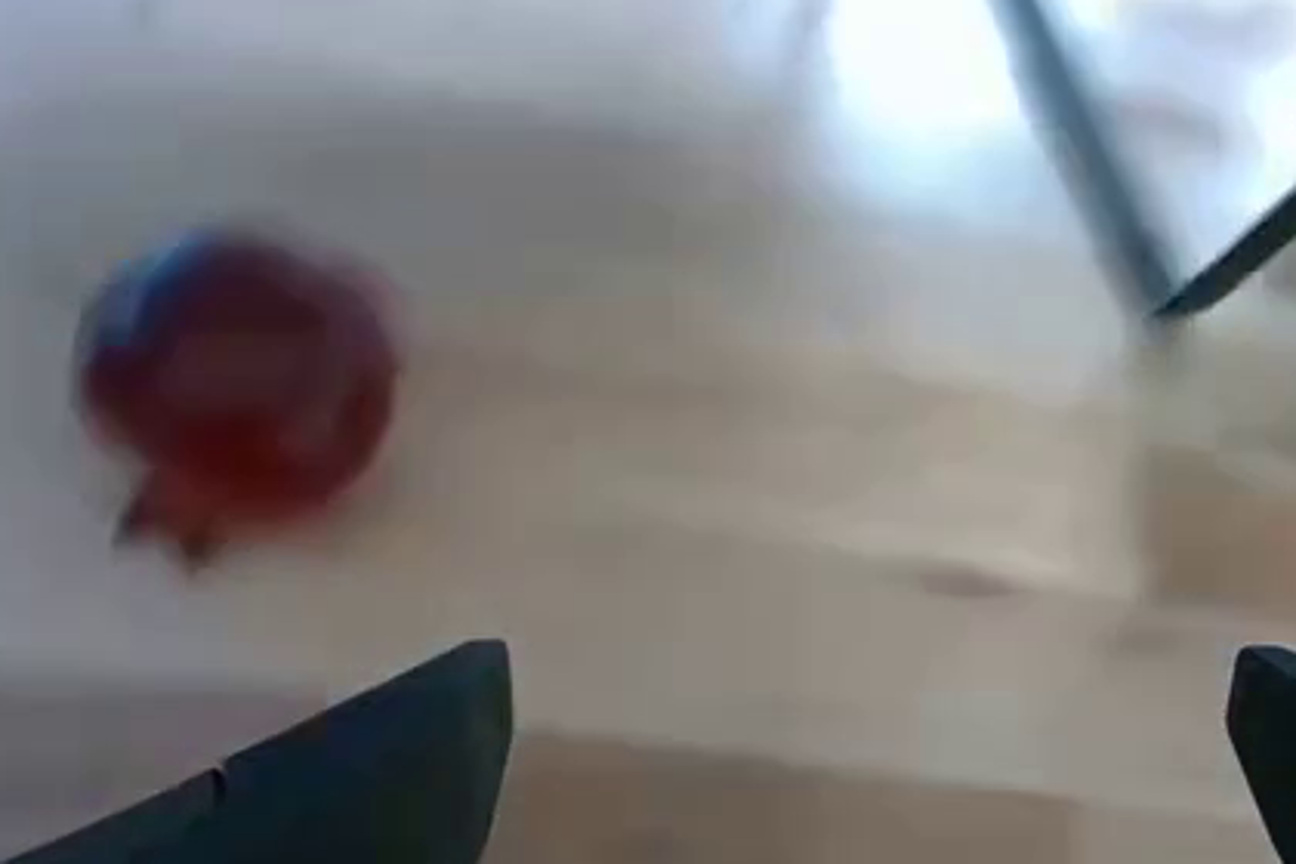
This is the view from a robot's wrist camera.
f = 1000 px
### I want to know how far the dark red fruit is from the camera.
around 14.9 cm

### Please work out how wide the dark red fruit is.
around 4.3 cm

